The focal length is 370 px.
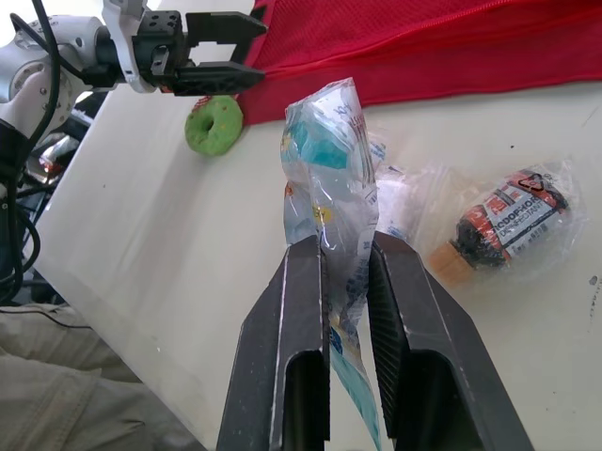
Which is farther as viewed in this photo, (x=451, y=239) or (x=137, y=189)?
(x=137, y=189)

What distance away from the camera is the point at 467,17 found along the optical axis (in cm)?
21.2

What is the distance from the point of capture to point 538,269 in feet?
0.524

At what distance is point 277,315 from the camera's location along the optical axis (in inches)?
2.55

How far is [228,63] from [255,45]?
0.229ft

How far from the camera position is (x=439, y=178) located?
203 mm

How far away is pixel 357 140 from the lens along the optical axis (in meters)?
0.083

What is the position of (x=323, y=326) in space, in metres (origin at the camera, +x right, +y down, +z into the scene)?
(0.003, 0.018, 0.062)

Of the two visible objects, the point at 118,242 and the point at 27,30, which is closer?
the point at 27,30

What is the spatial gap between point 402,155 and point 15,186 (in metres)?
0.304

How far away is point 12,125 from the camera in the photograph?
282 mm

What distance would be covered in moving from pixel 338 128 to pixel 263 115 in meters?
0.257

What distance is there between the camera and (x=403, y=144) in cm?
22.8

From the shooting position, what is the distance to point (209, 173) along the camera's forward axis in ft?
1.187

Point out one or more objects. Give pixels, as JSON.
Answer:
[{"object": "clear packet", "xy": [324, 149]}]

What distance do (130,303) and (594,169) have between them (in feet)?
1.254

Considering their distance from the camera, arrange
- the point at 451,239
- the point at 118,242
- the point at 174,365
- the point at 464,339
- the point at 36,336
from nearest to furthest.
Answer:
the point at 464,339 → the point at 451,239 → the point at 174,365 → the point at 118,242 → the point at 36,336

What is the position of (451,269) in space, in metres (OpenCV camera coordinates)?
(0.071, 0.023, 0.174)
